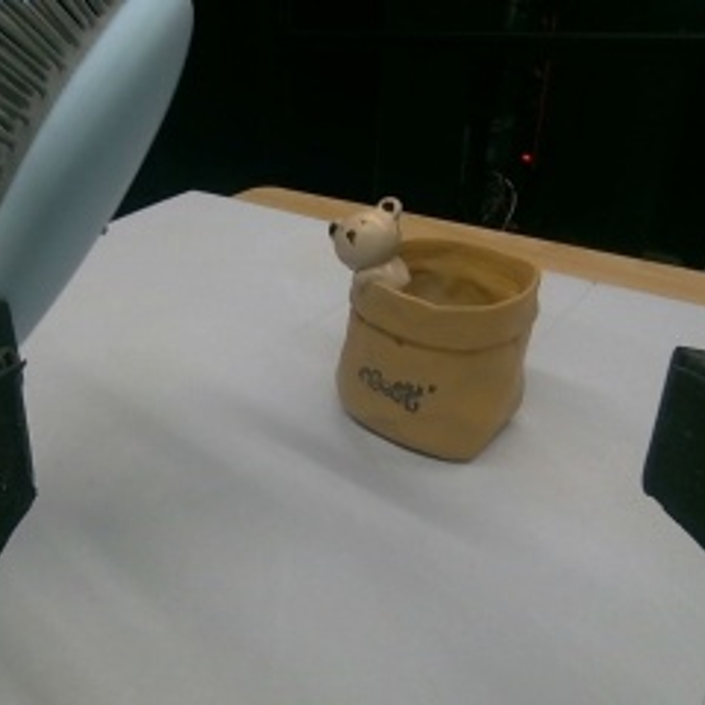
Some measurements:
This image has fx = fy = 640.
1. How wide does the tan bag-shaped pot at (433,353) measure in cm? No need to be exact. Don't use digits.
Seven centimetres.
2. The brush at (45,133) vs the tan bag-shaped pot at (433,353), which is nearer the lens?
The brush.
